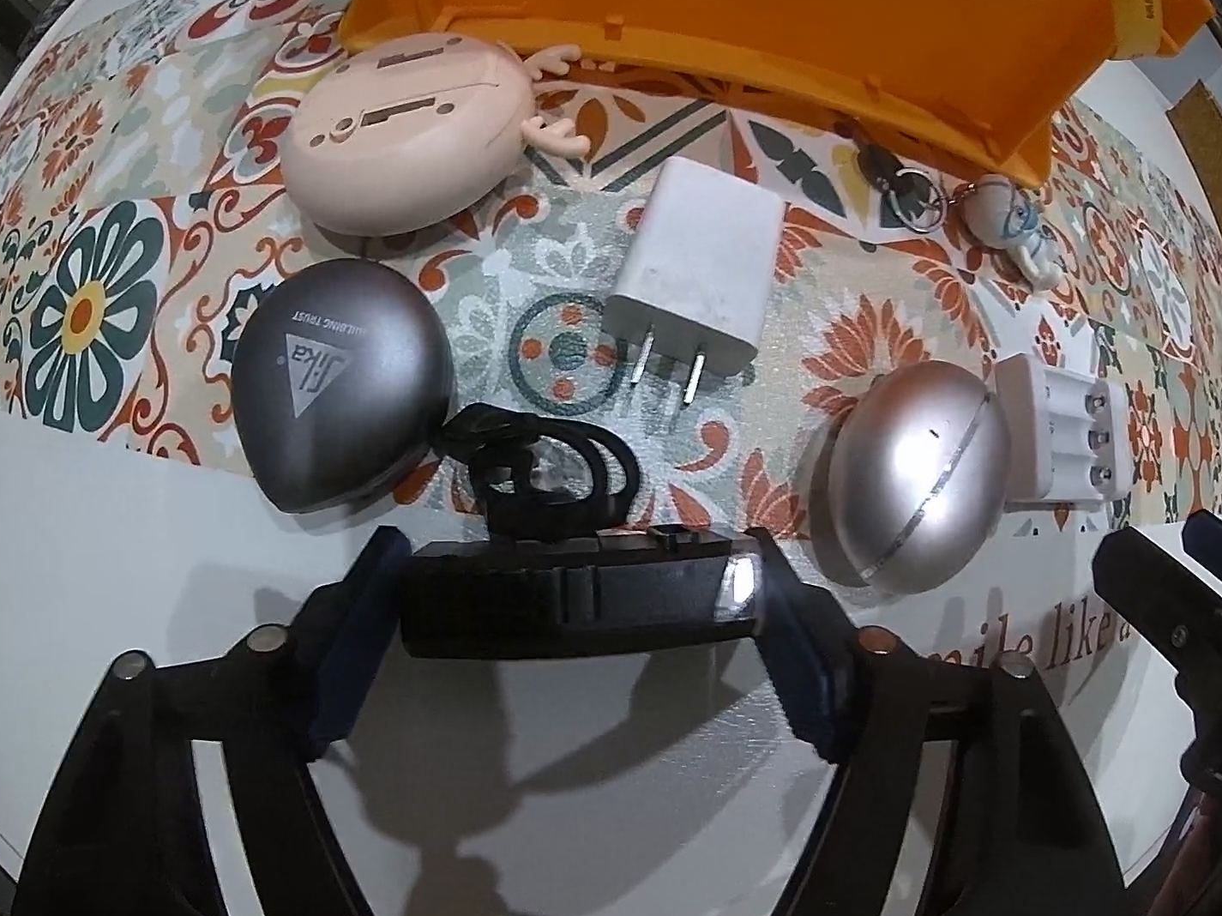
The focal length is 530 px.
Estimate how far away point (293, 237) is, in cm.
14.1
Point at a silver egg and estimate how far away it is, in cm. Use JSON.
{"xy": [922, 452], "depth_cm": 10.2}
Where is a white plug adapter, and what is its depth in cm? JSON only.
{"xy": [694, 286], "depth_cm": 11.4}
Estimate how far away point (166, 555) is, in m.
0.12
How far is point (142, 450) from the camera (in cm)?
12.3
